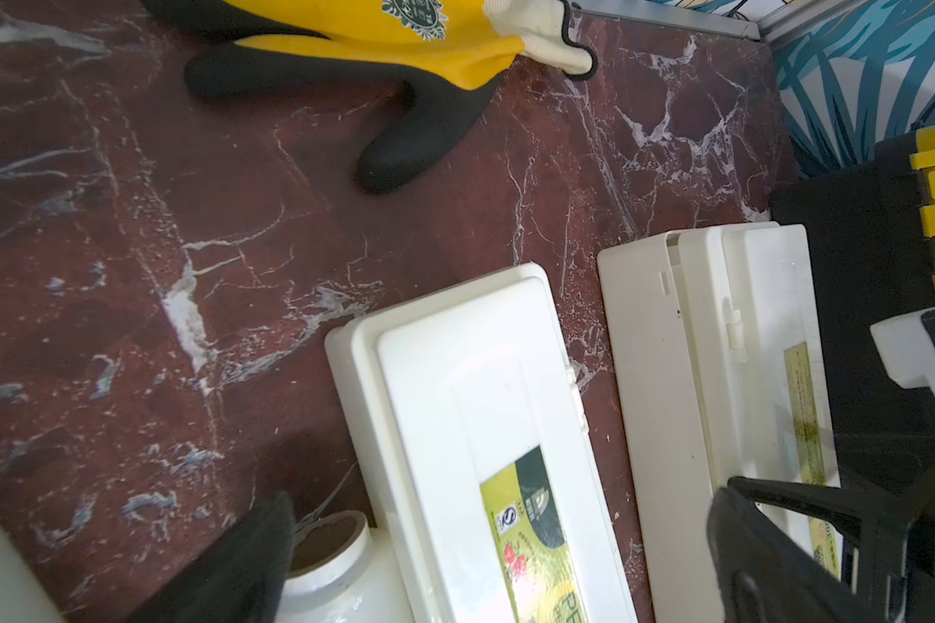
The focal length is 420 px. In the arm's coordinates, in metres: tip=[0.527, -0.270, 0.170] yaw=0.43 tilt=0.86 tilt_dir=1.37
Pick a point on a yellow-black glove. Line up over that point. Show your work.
Yellow-black glove: at (331, 5)
Going straight down, the gripper lands at: (404, 459)
Error right in the image ≈ -0.024 m
Error up in the image ≈ 0.193 m
Image right, in the arm's axes = (cos(yaw), sin(yaw)) = (cos(0.43), sin(0.43)) = (0.909, 0.417)
Image up, in the arm's axes = (-sin(yaw), cos(yaw)) = (-0.417, 0.909)
Move = error right × image right + error up × image up = -0.024 × (0.909, 0.417) + 0.193 × (-0.417, 0.909) = (-0.102, 0.165) m
Target = tip + move = (0.527, -0.270) + (-0.102, 0.165) = (0.425, -0.105) m
Length of the move = √((-0.102)² + 0.165²) = 0.194 m
Lined up before moving (within 0.02 m)? 0.194 ≥ 0.02, so no
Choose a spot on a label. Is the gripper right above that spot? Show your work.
Label: at (519, 498)
Going straight down, the gripper lands at: (404, 459)
Error right in the image ≈ 0.045 m
Error up in the image ≈ -0.019 m
Image right, in the arm's axes = (cos(yaw), sin(yaw)) = (cos(0.43), sin(0.43)) = (0.909, 0.417)
Image up, in the arm's axes = (-sin(yaw), cos(yaw)) = (-0.417, 0.909)
Move = error right × image right + error up × image up = 0.045 × (0.909, 0.417) + (-0.019) × (-0.417, 0.909) = (0.049, 0.001) m
Target = tip + move = (0.527, -0.270) + (0.049, 0.001) = (0.576, -0.269) m
Length of the move = √(0.049² + 0.001²) = 0.049 m
Lined up (within 0.02 m)? 0.049 ≥ 0.02, so no
